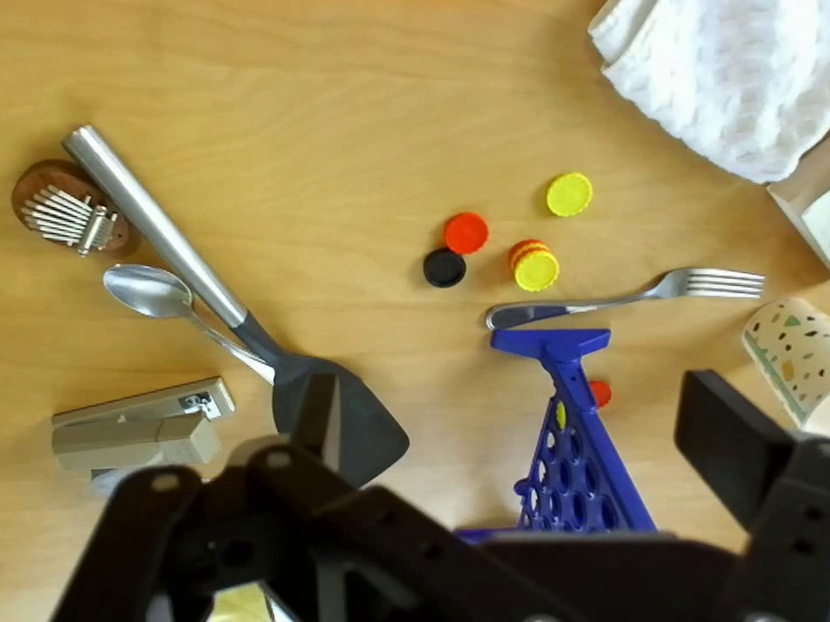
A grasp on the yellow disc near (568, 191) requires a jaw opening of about 0.03 m.
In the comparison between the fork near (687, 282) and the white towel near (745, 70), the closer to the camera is the white towel.
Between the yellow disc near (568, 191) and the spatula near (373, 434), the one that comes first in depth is the yellow disc.
